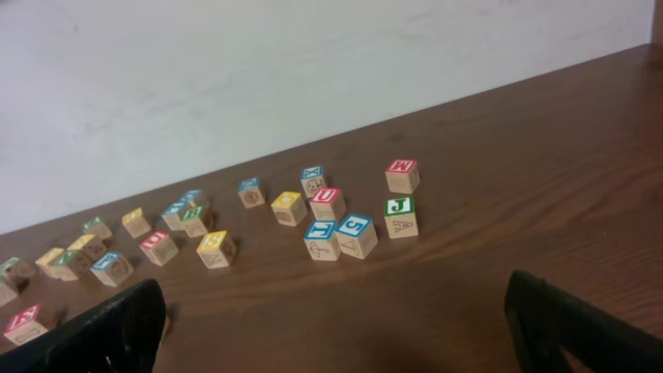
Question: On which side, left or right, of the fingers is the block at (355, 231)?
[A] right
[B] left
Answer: A

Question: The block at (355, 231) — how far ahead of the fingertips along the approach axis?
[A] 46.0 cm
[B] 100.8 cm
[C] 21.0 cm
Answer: C

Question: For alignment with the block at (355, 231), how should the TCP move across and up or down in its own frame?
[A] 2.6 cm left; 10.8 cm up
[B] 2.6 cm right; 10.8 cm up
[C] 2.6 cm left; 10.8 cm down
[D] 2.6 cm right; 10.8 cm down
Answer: D

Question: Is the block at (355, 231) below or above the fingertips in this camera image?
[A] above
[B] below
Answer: A

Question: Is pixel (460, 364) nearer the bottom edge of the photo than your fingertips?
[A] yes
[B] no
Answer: A

